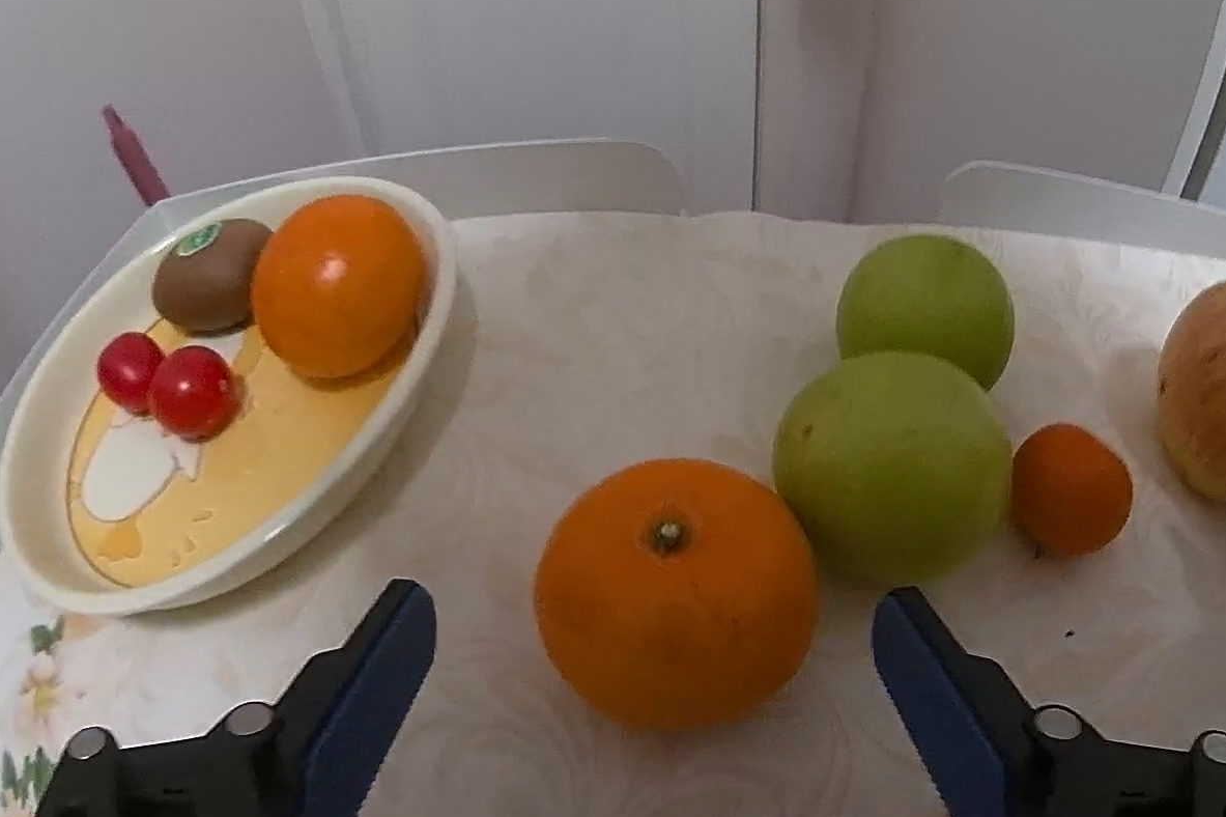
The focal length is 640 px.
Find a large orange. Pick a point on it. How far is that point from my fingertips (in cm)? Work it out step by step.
Where the fingertips would meet: pixel (656, 586), depth ≈ 13.1 cm
Large orange: pixel (675, 583), depth ≈ 10.7 cm
Ahead = object depth − fingertip depth = 10.7 − 13.1 = -2.4 cm
Right of the fingertips ≈ 0.3 cm
Down from the fingertips ≈ -0.7 cm
Distance = √(ahead² + right² + down²) = √((-2.4)² + 0.3² + (-0.7)²) = 2.5 cm
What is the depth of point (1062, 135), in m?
0.374
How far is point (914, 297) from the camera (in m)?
0.148
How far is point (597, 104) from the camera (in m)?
1.027
